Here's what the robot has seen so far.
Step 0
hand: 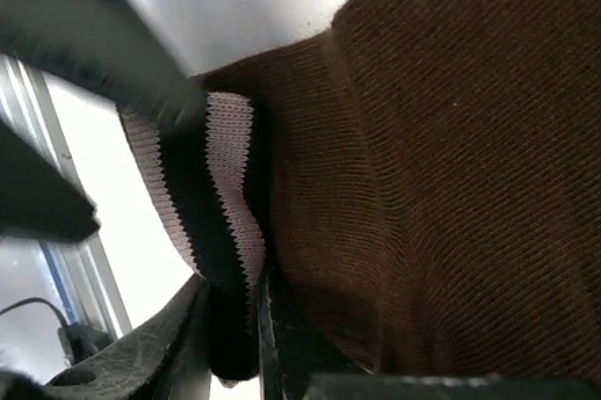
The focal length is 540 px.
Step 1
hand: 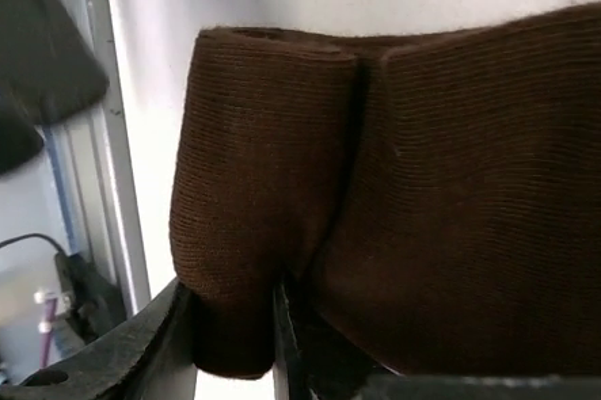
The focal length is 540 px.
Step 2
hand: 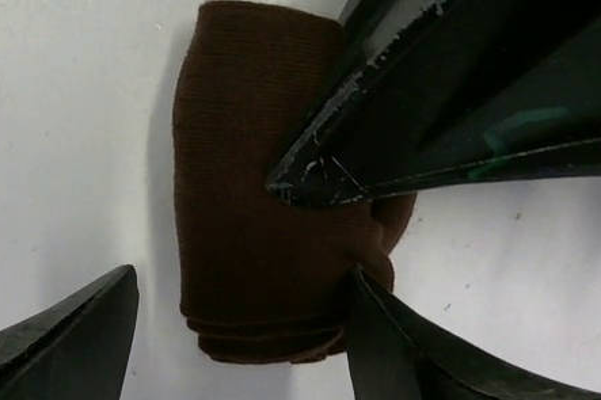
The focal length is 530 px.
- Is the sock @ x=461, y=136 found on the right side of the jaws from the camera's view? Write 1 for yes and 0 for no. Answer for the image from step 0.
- 1
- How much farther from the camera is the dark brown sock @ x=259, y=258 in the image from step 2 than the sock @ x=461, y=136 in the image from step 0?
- 4.5 centimetres
